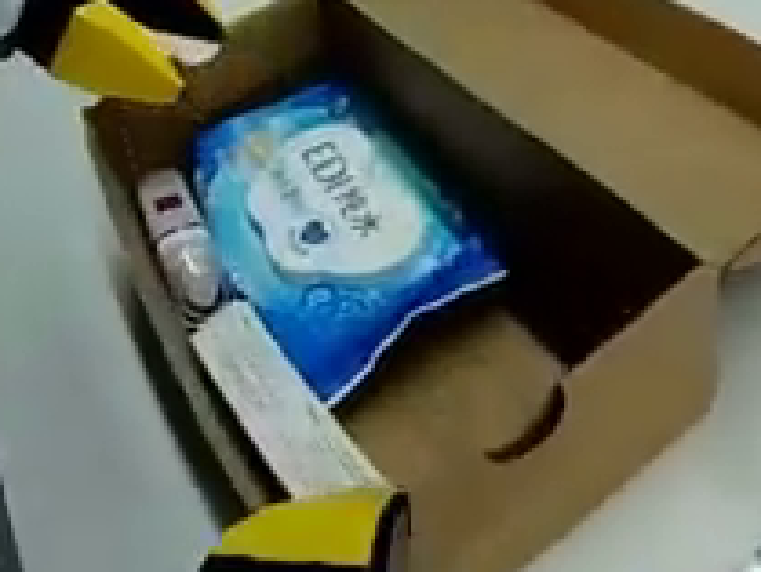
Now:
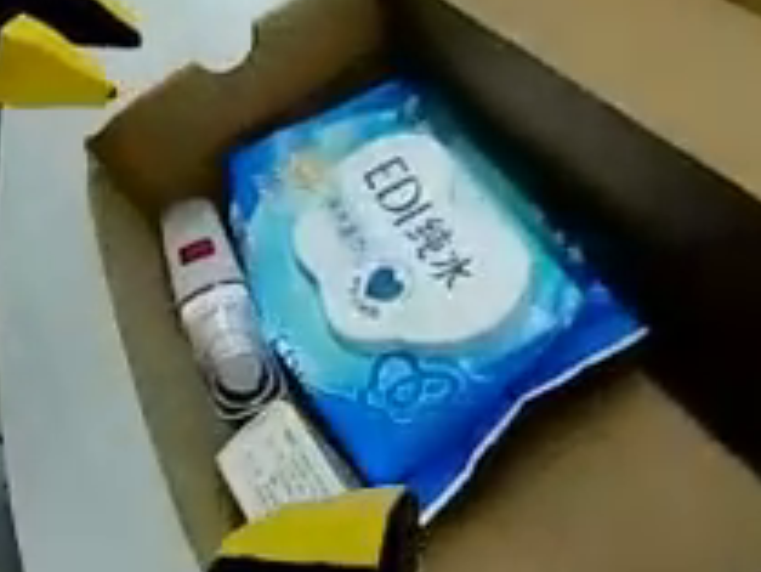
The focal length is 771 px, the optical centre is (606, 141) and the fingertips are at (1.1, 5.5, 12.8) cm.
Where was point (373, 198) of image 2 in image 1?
[309, 171]
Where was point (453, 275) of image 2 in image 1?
[366, 228]
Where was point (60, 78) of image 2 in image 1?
[124, 61]
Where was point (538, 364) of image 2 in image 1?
[425, 291]
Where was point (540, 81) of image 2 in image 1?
[442, 89]
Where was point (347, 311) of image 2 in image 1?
[285, 251]
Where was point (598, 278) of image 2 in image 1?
[474, 234]
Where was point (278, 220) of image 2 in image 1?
[234, 184]
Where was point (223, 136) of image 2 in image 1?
[191, 118]
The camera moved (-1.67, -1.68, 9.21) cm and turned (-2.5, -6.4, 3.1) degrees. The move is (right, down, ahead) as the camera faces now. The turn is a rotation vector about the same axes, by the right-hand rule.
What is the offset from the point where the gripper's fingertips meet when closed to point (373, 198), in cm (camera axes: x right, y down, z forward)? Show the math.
Match in image 1: (309, 171)
Lens distortion: significant, but it mostly cancels in the depth
Without the rotation = (309, 171) rotated by (2.5, 6.4, -3.1) degrees = (406, 150)
Disparity in y = 150 - 198 = -48 px
Pixels from centre = 150 - 141 = 9 px
Depth = (focal length * move down - pixels from centre * move ahead) / disparity = (771 * (-1.68) - 9 * 9.21) / (-48) = (-1295.28 - 82.89) / (-48) = -1378.17 / (-48) = 28.7 cm
Right of the camera: about -9.0 cm
Down from the camera: about 2.2 cm
From the fingertips = (right, down, depth) - fingertips = (-9.0, 2.2, 28.7) - (1.1, 5.5, 12.8) = (-10.1, -3.3, 15.9) cm
Would the fingertips close on that exact spot? no
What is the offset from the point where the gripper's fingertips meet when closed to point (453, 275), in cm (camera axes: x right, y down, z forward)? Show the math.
Match in image 1: (366, 228)
Lens distortion: small
Without the rotation = (366, 228) rotated by (2.5, 6.4, -3.1) degrees = (462, 202)
Disparity in y = 202 - 275 = -73 px
Pixels from centre = 202 - 141 = 61 px
Depth = (focal length * move down - pixels from centre * move ahead) / disparity = (771 * (-1.68) - 61 * 9.21) / (-73) = (-1295.28 - 561.81) / (-73) = -1857.09 / (-73) = 25.4 cm
Right of the camera: about -5.2 cm
Down from the camera: about 4.5 cm
From the fingertips = (right, down, depth) - fingertips = (-5.2, 4.5, 25.4) - (1.1, 5.5, 12.8) = (-6.3, -1.0, 12.6) cm
Would the fingertips close on that exact spot? no
